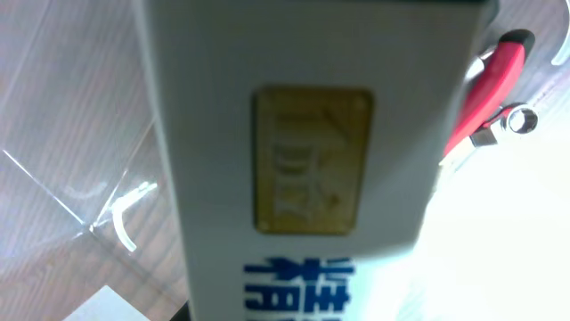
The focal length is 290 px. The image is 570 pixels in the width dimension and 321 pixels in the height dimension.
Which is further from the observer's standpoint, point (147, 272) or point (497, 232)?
point (147, 272)

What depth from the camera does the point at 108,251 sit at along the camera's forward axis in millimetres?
210

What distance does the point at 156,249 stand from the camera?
20.3 cm

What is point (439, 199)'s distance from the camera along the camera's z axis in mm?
165

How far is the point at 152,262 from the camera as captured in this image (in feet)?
0.675

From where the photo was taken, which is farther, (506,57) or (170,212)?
(170,212)

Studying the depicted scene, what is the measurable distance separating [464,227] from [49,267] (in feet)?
0.971

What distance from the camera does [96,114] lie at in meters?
0.189

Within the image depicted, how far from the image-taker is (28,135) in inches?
7.91

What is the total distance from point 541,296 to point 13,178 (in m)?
0.358

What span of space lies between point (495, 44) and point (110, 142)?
231mm

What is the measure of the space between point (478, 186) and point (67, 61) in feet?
0.862

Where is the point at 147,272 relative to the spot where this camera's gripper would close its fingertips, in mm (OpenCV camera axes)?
(-100, 47, 113)

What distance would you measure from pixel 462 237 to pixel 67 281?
28.3 centimetres

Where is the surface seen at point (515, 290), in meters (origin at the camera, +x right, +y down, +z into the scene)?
(0.135, 0.076, 0.169)

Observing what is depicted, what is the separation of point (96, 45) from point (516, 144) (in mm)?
252

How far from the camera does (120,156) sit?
0.192 metres

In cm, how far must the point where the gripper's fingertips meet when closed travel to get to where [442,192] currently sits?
11.4

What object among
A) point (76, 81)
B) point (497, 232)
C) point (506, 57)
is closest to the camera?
point (506, 57)

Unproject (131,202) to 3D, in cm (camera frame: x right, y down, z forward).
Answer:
(-10.7, 2.9, 19.8)

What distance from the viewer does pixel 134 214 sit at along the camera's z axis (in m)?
0.200

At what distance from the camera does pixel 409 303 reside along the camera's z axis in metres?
0.181

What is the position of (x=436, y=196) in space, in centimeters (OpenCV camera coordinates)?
(8.5, 2.0, 16.4)

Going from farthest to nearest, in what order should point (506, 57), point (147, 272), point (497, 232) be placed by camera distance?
point (147, 272) > point (497, 232) > point (506, 57)

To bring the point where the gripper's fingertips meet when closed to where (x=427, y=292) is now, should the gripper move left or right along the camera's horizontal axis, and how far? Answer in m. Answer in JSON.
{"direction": "right", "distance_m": 0.088}

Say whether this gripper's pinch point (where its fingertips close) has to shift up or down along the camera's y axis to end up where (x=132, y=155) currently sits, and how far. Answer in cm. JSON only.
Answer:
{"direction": "up", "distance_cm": 3.7}

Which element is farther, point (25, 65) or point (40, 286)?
point (40, 286)
